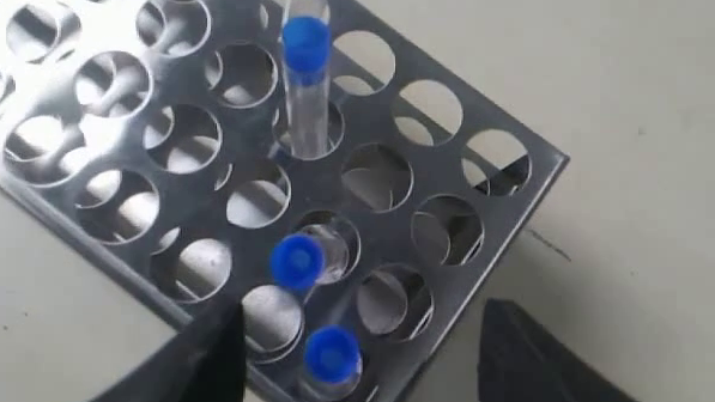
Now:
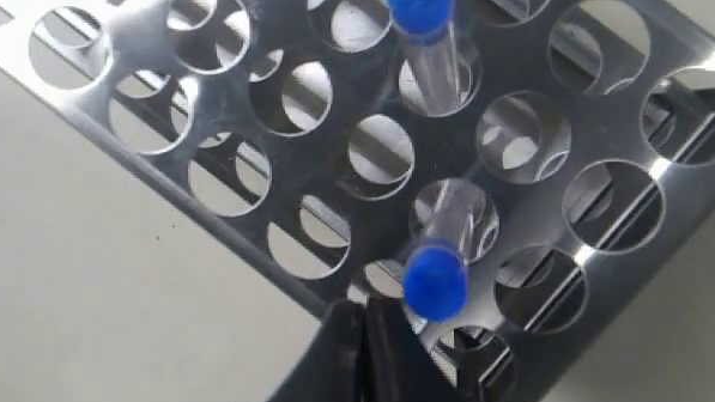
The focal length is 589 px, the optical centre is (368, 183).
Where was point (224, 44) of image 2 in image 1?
[126, 105]
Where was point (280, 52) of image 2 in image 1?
[177, 107]
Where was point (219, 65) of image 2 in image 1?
[120, 115]
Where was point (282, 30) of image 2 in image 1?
[181, 89]
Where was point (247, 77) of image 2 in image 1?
[144, 127]
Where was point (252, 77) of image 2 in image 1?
[149, 125]
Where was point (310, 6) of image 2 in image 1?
[206, 73]
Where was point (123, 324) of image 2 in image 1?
out of view
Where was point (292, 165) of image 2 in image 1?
[180, 199]
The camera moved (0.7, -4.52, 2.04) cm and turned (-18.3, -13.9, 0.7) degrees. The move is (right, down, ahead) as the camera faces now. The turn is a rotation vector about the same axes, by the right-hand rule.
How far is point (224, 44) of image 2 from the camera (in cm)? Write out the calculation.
Same point in image 1: (126, 105)
Lens distortion: small
With the camera's turn undone = (126, 105) rotated by (18.3, 13.9, -0.7) degrees = (265, -88)
Disparity in y = -88 - 44 = -132 px
Pixels from centre = -88 - 183 = -271 px
Depth = (focal length * move down - pixels from centre * move ahead) / disparity = (589 * (-4.52) - (-271) * 2.04) / (-132) = (-2662.28 - (-552.84)) / (-132) = -2109.44 / (-132) = 16.0 cm
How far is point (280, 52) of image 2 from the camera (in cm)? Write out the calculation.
Same point in image 1: (177, 107)
Lens distortion: small
With the camera's turn undone = (177, 107) rotated by (18.3, 13.9, -0.7) degrees = (314, -90)
Disparity in y = -90 - 52 = -142 px
Pixels from centre = -90 - 183 = -273 px
Depth = (focal length * move down - pixels from centre * move ahead) / disparity = (589 * (-4.52) - (-273) * 2.04) / (-142) = (-2662.28 - (-556.92)) / (-142) = -2105.36 / (-142) = 14.8 cm
